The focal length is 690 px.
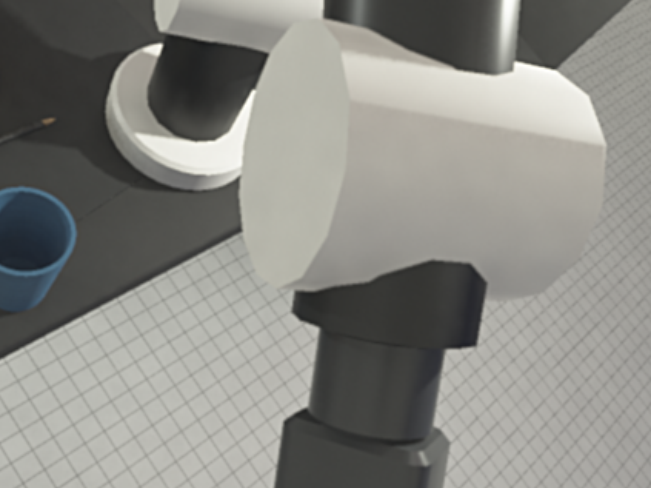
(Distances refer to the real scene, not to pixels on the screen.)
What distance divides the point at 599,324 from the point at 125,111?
1710 mm

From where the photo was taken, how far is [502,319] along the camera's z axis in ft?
6.014

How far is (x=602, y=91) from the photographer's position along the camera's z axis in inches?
99.17

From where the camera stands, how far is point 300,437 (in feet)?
0.996

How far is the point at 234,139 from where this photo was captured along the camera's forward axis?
629 mm

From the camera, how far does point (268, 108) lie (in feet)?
1.010

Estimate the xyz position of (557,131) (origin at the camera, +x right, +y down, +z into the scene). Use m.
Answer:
(0.091, -0.044, 0.282)

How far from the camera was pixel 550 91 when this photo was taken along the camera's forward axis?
0.960 ft

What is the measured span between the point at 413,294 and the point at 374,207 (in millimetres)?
45

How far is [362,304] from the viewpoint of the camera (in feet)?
0.908

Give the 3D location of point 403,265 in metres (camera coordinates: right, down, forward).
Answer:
(0.030, 0.008, 0.273)

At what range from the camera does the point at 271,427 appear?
1419 millimetres
